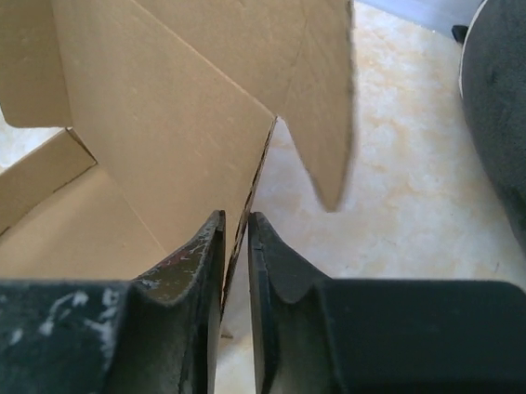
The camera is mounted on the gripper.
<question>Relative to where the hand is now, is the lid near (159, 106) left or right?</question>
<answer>left</answer>
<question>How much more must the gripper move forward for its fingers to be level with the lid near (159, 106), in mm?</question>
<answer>84</answer>
